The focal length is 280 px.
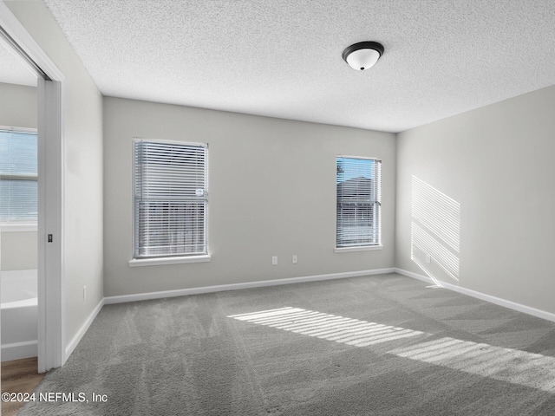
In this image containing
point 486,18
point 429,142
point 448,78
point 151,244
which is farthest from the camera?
point 429,142

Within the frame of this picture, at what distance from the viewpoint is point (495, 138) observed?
346cm

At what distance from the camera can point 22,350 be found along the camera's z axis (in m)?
2.21

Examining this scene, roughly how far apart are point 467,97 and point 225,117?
3057 mm

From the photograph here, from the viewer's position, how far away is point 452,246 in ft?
13.1

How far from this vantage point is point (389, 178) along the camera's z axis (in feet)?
16.3

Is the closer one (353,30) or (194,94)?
(353,30)

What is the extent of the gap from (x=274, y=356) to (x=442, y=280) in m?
3.16

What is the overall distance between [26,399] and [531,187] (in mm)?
4842

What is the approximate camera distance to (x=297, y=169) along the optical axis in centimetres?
429

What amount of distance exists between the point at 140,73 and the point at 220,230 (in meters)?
2.07

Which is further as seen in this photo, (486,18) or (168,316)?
(168,316)

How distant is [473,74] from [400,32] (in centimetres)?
120

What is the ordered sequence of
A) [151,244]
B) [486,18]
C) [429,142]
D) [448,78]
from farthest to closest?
[429,142], [151,244], [448,78], [486,18]

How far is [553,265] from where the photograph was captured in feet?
9.62

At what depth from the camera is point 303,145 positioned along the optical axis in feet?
14.2

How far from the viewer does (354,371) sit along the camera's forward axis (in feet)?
6.63

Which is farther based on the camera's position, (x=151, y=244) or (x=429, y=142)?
(x=429, y=142)

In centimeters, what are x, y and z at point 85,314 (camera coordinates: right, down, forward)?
(-183, 101, 263)

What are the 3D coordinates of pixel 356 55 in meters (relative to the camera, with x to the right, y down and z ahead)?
(0.65, -1.26, 2.27)

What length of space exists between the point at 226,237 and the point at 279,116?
194cm

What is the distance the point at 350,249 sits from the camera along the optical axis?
182 inches

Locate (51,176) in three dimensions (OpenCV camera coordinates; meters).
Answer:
(-1.63, -0.23, 1.99)
